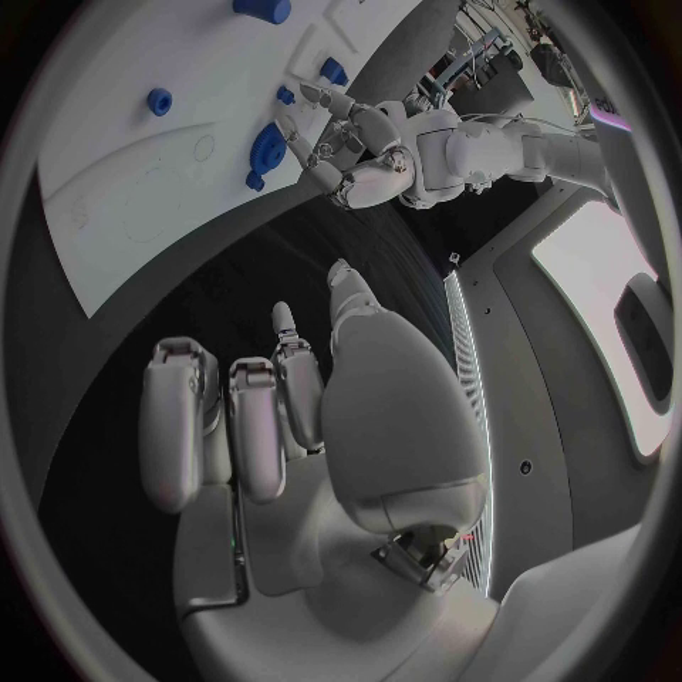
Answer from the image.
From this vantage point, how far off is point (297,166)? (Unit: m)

0.315 m

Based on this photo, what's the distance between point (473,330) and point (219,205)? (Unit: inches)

100.5 in

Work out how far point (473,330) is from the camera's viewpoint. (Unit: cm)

197.5 cm

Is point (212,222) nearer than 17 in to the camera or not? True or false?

True

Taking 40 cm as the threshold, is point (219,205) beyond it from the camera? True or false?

False

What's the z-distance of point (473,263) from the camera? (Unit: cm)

249.0 cm

